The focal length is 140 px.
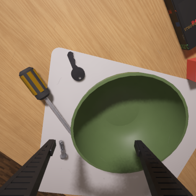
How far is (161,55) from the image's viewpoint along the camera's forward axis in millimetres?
195

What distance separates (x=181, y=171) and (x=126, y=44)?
26.7 centimetres

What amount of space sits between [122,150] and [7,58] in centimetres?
20.4

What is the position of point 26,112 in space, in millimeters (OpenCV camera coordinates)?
(-107, 22, 217)

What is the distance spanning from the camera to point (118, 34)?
0.597 feet

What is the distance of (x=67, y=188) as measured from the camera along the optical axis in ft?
0.935

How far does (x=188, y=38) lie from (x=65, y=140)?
227mm

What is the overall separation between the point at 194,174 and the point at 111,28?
1.050ft

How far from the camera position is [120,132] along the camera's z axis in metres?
0.232

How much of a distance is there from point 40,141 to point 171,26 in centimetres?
25.3

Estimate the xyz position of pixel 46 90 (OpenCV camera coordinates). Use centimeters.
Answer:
(-6.7, -1.0, 19.1)

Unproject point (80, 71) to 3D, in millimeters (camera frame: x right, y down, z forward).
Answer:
(-23, -36, 194)

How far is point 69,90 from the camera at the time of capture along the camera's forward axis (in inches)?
8.13

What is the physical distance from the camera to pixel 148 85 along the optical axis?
18.7cm

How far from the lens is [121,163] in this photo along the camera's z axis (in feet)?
0.681

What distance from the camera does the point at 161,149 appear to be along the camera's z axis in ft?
0.654

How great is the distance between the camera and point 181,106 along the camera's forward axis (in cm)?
16.8
